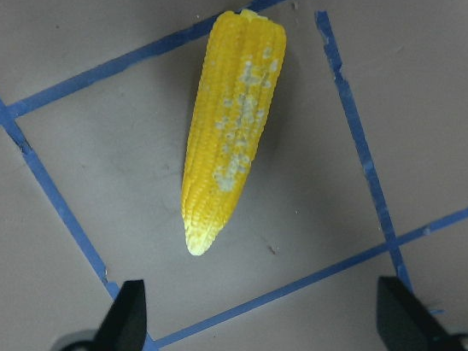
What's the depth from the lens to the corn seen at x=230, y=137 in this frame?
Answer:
261 mm.
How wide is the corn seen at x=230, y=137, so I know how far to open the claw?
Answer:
50 mm.
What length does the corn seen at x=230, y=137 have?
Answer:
179 mm.
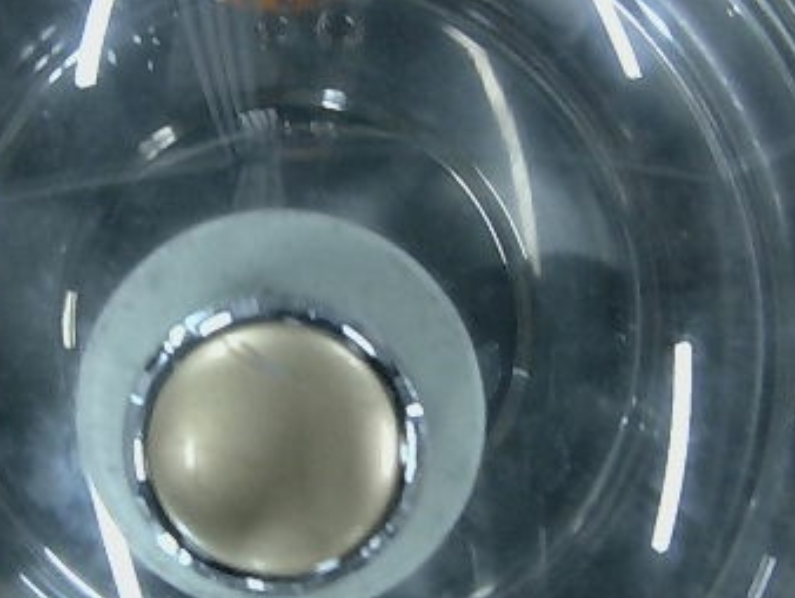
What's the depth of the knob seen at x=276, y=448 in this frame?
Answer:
159 mm.
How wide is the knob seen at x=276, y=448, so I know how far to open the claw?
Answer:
38 mm.
